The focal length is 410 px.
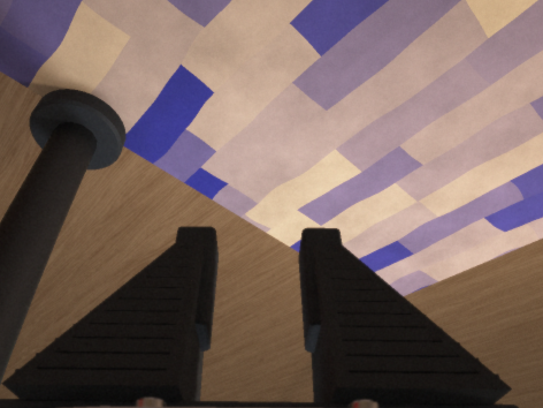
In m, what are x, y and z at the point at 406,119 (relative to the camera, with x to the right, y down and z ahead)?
(0.135, -0.084, 0.416)

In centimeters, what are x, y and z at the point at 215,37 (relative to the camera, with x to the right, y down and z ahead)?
(-4.8, -14.3, 35.4)

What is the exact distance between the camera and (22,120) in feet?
4.062

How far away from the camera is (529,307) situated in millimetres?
2025

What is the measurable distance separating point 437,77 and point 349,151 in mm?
111

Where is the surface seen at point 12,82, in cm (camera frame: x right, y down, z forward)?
(-73.1, -34.2, 114.3)

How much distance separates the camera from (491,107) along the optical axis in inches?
15.97

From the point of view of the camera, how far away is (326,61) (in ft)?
1.216

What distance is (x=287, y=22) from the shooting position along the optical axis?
34.5 cm

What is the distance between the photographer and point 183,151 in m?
0.448

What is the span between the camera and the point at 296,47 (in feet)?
1.185

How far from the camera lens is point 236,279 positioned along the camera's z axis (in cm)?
187.8

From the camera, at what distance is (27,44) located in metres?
0.359
